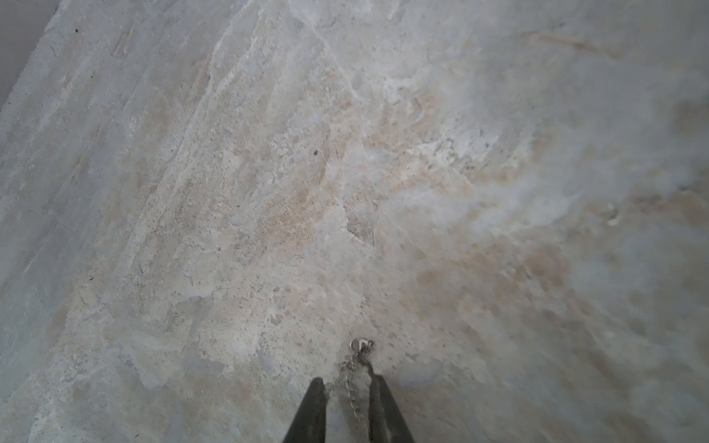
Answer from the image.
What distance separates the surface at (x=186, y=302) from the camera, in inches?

Approximately 5.3 in.

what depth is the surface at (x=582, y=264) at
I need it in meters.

About 0.091 m from the camera.

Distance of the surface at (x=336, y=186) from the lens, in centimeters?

About 12.5 cm from the camera.

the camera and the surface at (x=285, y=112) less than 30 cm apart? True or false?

true

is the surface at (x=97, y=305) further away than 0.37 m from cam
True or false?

false

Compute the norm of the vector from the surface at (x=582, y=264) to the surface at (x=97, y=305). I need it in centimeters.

Straight line: 24.0 cm.

